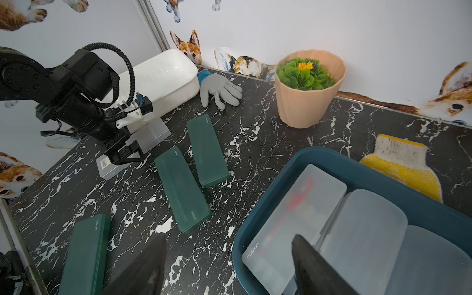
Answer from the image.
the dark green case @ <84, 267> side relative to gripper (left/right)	left
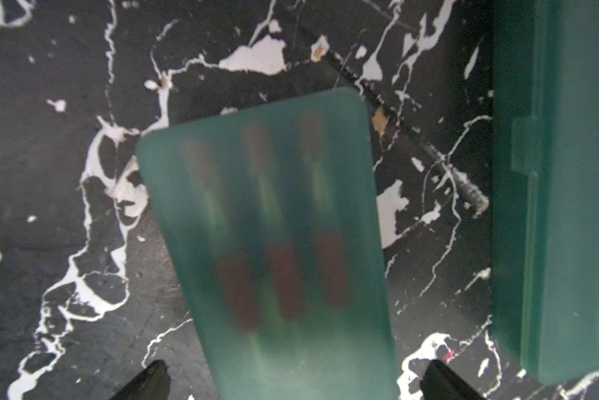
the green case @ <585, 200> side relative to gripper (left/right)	right
